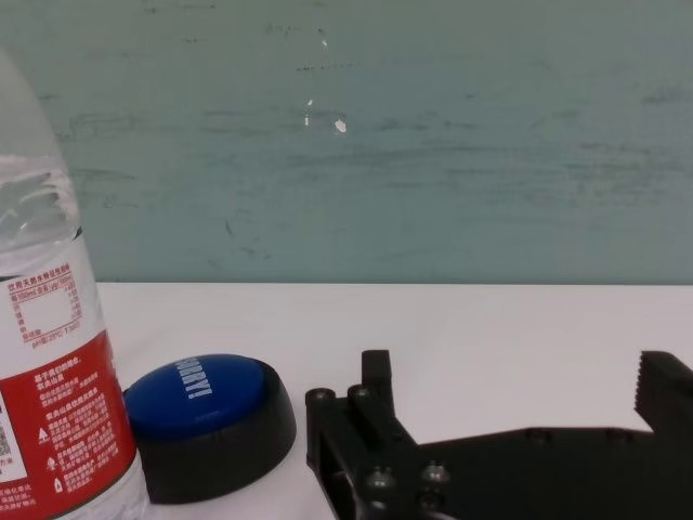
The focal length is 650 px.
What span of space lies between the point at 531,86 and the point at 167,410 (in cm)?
30.9

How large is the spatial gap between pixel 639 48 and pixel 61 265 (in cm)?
36.4

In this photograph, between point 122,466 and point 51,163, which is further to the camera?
point 122,466

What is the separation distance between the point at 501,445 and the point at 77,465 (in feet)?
0.533

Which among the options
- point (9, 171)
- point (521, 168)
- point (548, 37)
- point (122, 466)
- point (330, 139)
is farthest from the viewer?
point (330, 139)

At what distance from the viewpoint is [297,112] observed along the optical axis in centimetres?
48.7

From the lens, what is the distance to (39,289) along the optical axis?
0.679 feet

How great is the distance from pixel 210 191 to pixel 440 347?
239mm

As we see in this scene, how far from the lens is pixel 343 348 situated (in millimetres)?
414

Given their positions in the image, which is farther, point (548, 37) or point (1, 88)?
point (548, 37)

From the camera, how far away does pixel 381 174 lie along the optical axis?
48.7cm

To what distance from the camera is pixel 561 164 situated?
0.450 metres

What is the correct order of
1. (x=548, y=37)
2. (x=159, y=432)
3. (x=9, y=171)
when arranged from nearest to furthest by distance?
(x=9, y=171)
(x=159, y=432)
(x=548, y=37)

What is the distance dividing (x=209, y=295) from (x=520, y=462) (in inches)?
17.39

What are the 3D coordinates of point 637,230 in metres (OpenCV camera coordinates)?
(0.193, -0.027, 0.454)

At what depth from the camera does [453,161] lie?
469 millimetres

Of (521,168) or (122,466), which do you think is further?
(521,168)

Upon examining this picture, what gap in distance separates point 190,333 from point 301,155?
0.156 metres

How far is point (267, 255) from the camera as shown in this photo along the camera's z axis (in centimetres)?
53.7

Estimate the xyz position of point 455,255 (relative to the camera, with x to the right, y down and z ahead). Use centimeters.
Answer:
(7.5, -1.0, 49.4)

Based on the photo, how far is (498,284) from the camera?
491 millimetres

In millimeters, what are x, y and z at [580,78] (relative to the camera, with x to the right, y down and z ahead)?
(146, -123, 428)

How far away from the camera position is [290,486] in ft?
0.945
